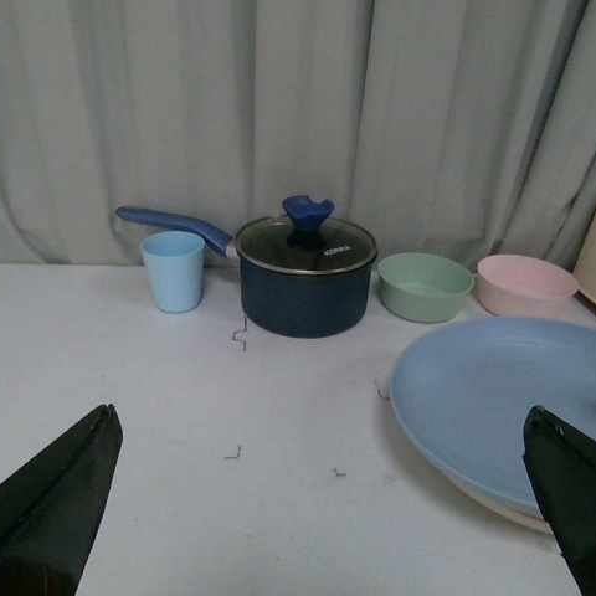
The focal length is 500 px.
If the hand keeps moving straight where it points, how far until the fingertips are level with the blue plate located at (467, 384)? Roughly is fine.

Still 0.31 meters.

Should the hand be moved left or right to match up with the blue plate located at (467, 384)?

My answer: right.

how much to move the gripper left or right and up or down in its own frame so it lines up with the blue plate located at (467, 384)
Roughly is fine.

Move 0.19 meters right and 0.24 meters down.

